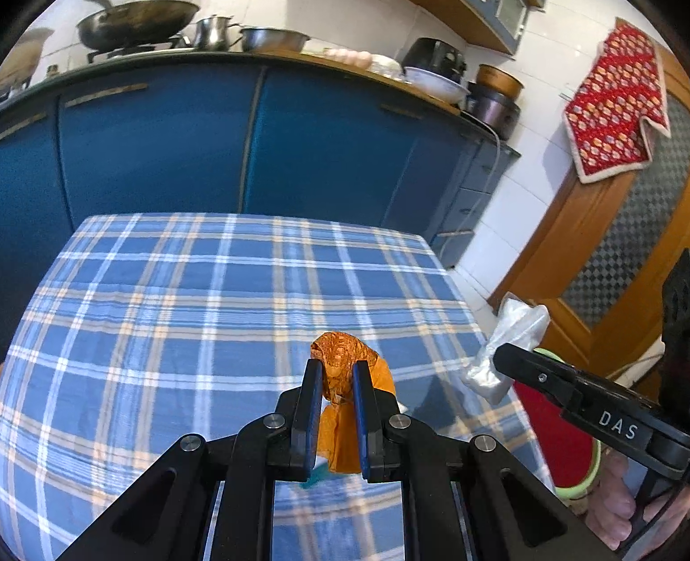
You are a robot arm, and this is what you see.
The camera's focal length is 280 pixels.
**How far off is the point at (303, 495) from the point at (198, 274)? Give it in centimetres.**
The distance is about 23.2 cm.

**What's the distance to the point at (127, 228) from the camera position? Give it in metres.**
The camera is 0.284 m from the point at (127, 228).

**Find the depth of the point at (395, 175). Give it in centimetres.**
It's roughly 76.3 cm from the lens.

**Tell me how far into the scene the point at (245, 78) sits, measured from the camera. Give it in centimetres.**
Its depth is about 36.7 cm.

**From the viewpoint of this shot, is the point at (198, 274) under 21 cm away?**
nope

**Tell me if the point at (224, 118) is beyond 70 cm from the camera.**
nope

